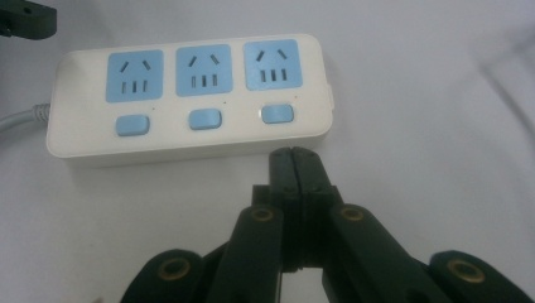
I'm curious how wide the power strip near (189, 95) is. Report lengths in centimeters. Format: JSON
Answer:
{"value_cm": 7.1}
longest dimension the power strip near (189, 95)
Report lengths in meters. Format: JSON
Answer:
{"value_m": 0.164}
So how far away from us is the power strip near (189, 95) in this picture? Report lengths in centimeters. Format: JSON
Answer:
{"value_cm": 16.2}
